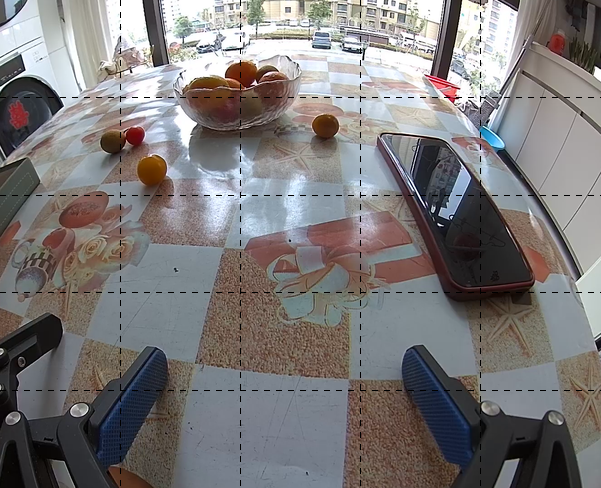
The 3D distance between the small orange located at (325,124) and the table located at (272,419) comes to 21.6 cm.
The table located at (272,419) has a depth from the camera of 9.3 cm.
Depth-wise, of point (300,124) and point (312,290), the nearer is point (312,290).
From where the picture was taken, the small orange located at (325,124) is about 22.3 cm away.
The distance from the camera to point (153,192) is 18.2 cm.
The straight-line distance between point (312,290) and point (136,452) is 11.2 cm.
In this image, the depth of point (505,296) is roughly 13.3 cm.
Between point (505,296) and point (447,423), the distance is 10.6 cm.
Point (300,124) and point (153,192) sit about 15.0 cm from each other.
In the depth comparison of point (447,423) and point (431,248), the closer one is point (447,423).
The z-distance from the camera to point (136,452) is 7.6 cm.
